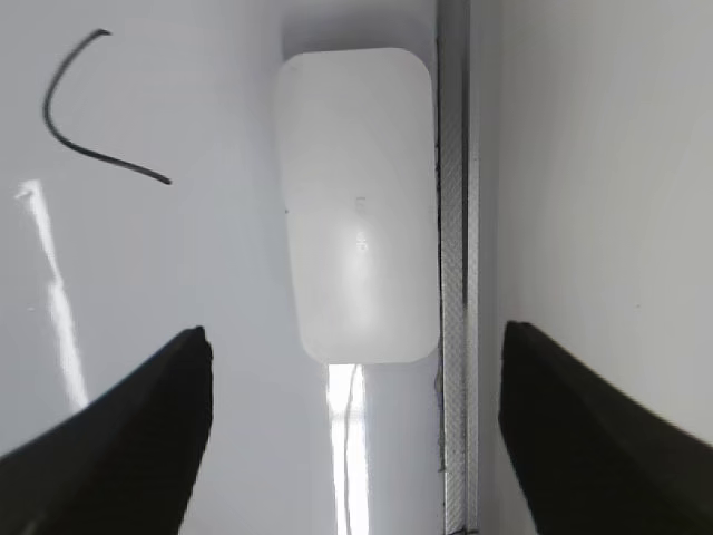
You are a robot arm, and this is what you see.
Measured from the camera, is the eraser at (359, 206) farther than the point at (389, 443)? no
In terms of depth, which comes first from the camera: the point at (290, 494) or the point at (156, 120)? Answer in a sentence. The closer one is the point at (156, 120).
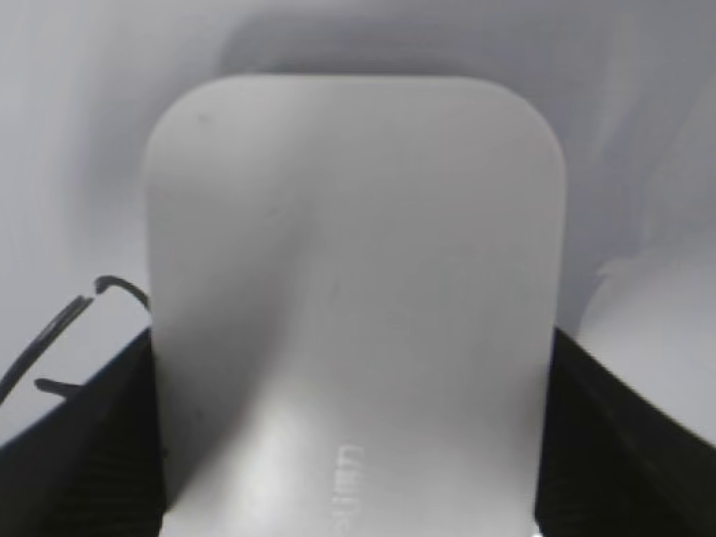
In terms of depth, which comes first from the camera: the eraser at (351, 335) or the point at (42, 182)? Answer in a sentence. The closer one is the eraser at (351, 335).
